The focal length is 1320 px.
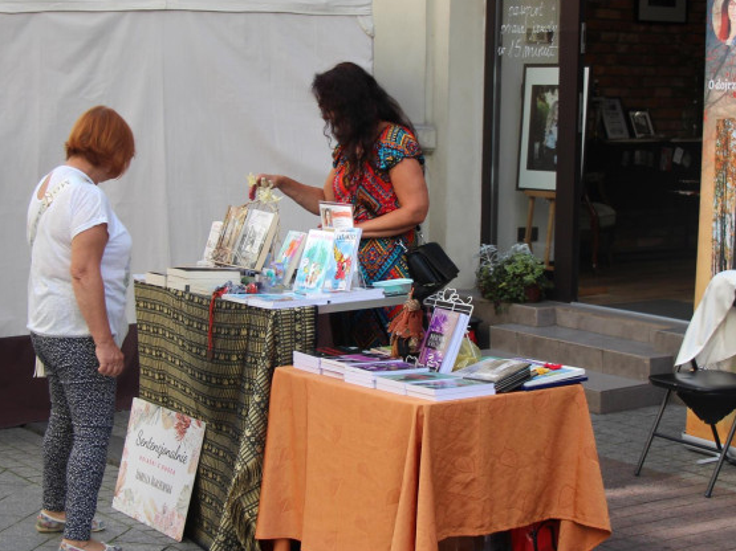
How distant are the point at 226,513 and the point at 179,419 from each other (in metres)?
0.64

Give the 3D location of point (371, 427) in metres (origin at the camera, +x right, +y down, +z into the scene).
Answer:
(0.01, 0.48, 4.20)

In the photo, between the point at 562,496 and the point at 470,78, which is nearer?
the point at 562,496

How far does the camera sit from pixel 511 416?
4.26m

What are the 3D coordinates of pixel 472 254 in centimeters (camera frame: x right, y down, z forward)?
(73, -14, 922)

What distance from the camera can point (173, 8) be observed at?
278 inches

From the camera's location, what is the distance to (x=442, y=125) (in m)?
9.09

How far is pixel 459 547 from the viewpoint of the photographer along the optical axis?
4.52 meters

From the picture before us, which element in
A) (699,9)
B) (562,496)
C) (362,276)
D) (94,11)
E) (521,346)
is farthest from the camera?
(699,9)

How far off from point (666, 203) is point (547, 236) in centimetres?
222

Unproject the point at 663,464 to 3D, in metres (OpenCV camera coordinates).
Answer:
(1.43, 0.91, 6.41)

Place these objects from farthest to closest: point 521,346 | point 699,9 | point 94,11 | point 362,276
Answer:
point 699,9 → point 521,346 → point 94,11 → point 362,276

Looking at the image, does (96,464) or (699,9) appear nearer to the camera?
(96,464)

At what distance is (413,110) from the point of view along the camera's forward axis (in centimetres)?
929

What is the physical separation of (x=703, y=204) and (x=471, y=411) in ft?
8.78

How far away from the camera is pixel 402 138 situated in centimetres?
549

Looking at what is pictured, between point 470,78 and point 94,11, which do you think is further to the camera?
point 470,78

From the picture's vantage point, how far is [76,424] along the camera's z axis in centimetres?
489

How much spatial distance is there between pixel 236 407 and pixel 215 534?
1.55 feet

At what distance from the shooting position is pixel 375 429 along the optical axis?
4186 millimetres

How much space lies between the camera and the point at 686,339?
237 inches

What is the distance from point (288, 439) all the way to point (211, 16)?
339 cm

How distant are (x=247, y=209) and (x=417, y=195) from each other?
70 cm
